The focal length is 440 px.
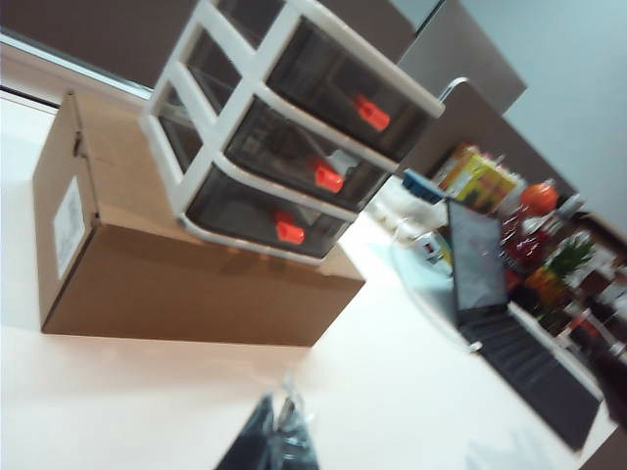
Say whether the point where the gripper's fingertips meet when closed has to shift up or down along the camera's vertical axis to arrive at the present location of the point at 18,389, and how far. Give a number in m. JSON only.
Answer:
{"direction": "down", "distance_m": 0.044}

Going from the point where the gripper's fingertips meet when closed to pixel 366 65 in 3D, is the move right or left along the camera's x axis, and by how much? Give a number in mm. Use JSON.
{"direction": "right", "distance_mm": 37}

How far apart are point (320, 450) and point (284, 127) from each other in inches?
9.33

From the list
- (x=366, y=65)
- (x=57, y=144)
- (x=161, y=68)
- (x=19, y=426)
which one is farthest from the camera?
(x=161, y=68)

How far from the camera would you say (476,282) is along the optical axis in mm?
798

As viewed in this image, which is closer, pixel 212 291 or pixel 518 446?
pixel 212 291

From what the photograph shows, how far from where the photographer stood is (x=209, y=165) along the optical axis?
27.9cm

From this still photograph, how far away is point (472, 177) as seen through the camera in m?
1.041

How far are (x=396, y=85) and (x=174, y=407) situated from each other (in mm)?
256

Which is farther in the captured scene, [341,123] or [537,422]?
[537,422]

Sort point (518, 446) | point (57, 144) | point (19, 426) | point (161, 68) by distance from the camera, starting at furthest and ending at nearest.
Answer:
point (161, 68)
point (518, 446)
point (57, 144)
point (19, 426)

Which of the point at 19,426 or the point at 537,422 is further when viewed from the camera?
the point at 537,422

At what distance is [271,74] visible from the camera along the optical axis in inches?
10.17

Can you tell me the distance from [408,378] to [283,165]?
12.39 inches

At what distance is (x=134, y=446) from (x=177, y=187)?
0.159m

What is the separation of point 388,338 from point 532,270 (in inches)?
27.32

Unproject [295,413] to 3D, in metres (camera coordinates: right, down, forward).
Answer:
(-0.020, 0.134, 0.336)

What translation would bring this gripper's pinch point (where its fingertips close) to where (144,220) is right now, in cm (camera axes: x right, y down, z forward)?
(-9.7, -4.7, 17.4)

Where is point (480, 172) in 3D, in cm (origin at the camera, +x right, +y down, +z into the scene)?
(36.9, -14.8, 103.7)

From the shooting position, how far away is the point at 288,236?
0.313 metres

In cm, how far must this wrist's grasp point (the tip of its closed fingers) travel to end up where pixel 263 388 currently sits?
27.0

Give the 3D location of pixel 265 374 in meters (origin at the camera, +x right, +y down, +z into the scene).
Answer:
(-0.046, 0.113, 0.364)

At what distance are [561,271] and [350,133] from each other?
0.979 meters

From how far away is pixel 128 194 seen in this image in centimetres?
28.0

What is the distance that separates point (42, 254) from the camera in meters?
0.306

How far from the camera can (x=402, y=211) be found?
37.02 inches

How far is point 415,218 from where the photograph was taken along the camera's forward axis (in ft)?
3.138
